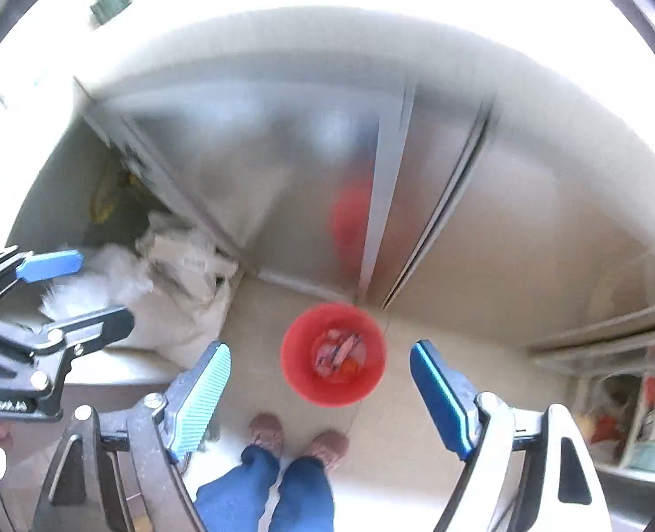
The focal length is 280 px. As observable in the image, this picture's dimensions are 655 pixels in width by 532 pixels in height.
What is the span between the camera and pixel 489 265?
0.247 m

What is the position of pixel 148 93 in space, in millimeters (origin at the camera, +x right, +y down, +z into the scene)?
(-123, -121, 129)

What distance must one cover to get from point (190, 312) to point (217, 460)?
1.667 feet

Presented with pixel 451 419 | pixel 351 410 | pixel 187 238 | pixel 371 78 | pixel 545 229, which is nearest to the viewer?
pixel 451 419

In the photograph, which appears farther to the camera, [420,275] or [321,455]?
[321,455]

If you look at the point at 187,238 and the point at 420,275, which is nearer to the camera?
the point at 420,275

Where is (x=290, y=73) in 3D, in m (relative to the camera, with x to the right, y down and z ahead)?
(-0.017, -0.090, 0.103)

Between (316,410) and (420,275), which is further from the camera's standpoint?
(316,410)

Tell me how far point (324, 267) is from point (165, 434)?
45.3 cm

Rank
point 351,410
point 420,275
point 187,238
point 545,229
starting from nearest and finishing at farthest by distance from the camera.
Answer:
point 545,229
point 420,275
point 187,238
point 351,410

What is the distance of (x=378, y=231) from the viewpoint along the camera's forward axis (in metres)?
0.272

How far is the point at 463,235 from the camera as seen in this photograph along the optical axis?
21.3 centimetres

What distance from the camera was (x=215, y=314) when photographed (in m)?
0.655

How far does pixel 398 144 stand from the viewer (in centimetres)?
13.4

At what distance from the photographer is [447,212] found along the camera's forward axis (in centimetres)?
19.0

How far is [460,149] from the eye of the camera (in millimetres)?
117

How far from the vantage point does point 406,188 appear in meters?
0.178

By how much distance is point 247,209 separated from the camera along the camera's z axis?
325 millimetres

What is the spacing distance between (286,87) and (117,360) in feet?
1.736

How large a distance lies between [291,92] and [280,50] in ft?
0.087

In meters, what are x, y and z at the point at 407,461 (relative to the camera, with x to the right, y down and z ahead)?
(0.239, 0.570, 0.619)

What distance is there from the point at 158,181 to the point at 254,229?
166mm

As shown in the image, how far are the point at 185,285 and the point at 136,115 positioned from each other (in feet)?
1.668
